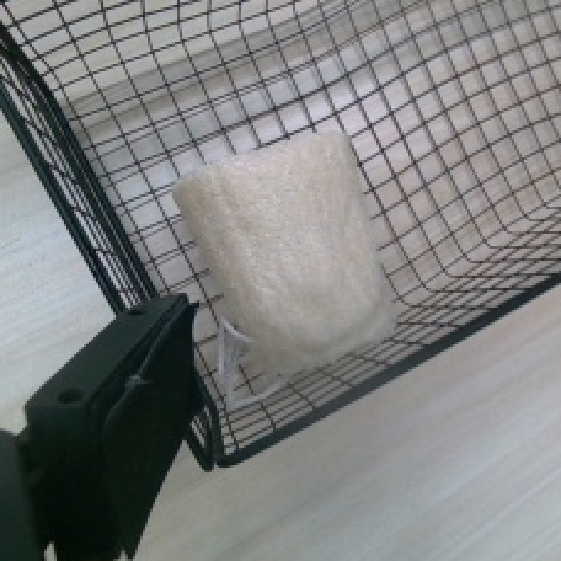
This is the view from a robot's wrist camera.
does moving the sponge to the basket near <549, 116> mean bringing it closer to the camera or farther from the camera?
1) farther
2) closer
1
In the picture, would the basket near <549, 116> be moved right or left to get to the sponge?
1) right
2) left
2
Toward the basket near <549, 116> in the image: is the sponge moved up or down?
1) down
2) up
2
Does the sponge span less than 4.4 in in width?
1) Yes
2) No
1
